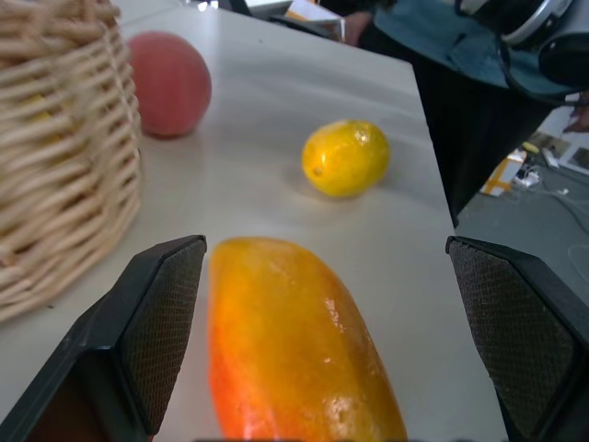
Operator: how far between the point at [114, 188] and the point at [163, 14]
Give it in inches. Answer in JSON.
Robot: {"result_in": 19}
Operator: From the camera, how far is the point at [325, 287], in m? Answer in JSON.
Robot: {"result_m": 0.14}
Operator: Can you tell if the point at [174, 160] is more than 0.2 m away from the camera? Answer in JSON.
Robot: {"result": true}
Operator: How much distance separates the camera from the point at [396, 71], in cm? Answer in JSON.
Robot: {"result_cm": 63}
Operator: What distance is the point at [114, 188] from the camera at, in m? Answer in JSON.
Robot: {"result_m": 0.16}
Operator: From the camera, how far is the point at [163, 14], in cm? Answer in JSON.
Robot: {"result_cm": 53}
